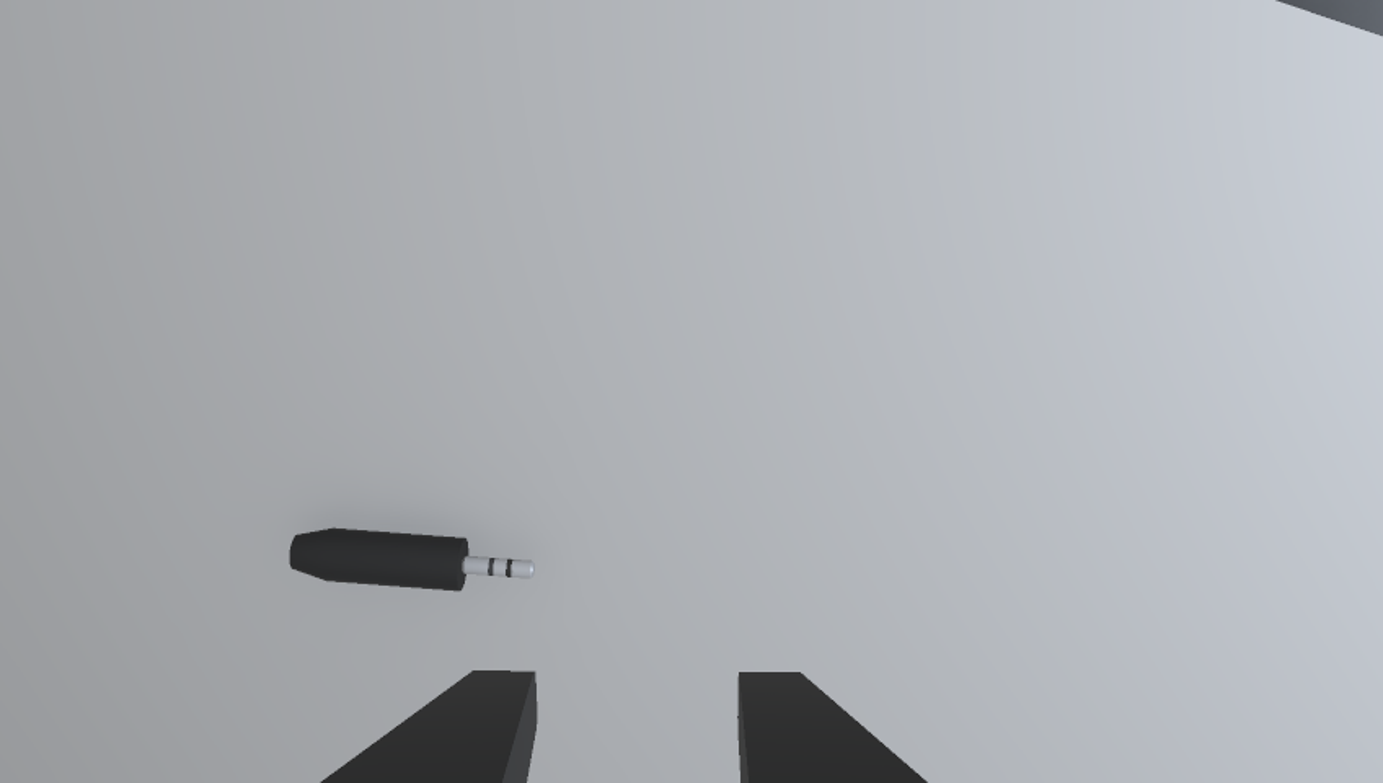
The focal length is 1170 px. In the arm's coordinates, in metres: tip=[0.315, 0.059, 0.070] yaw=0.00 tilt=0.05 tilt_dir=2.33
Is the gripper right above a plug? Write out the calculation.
Plug: at (395, 560)
Going straight down, the gripper lands at: (684, 362)
Gap right in the picture: about -0.055 m
Gap up in the picture: about -0.038 m
Picture right, in the arm's axes = (cos(yaw), sin(yaw)) = (cos(0.00), sin(0.00)) = (1.000, 0.000)
Picture up, in the arm's axes = (-sin(yaw), cos(yaw)) = (0.000, 1.000)
Move = gap right * picture right + gap up * picture up = -0.055 * (1.000, 0.000) + (-0.038) * (0.000, 1.000) = (-0.055, -0.038) m
Target = tip + move = (0.315, 0.059) + (-0.055, -0.038) = (0.260, 0.021) m
Distance to move = sqrt((-0.055)^2 + (-0.038)^2) = 0.067 m
Lined up (within 0.02 m)? 0.067 >= 0.02, so no
